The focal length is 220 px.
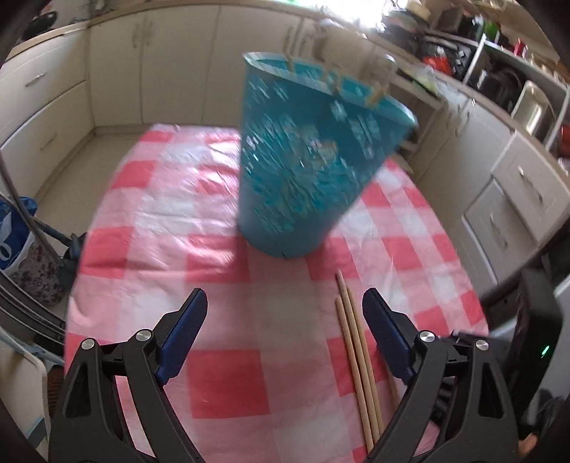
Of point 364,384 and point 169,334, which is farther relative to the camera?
point 364,384

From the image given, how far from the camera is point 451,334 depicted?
0.494 feet

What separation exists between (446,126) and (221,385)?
1.209 metres

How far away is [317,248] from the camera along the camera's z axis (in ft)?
0.761

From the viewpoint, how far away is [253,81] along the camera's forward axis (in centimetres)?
10.3

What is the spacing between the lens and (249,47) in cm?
72.4

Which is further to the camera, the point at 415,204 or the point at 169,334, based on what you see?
the point at 415,204

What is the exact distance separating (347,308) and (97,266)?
0.778 ft

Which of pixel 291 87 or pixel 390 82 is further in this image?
pixel 390 82

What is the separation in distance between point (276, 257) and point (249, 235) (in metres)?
0.034

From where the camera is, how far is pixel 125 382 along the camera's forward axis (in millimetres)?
99

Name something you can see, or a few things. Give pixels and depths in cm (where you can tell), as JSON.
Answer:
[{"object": "blue bag", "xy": [14, 235]}, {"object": "teal cut-out holder", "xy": [303, 171], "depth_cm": 12.8}]

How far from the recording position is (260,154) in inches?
5.31

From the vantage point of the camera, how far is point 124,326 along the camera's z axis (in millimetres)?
126

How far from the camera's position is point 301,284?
0.199m

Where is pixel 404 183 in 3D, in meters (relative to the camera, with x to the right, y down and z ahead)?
(0.234, -0.094, 0.373)

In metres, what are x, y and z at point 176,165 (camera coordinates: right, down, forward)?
(-0.137, -0.085, 0.249)

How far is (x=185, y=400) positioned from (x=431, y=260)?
33.5 centimetres
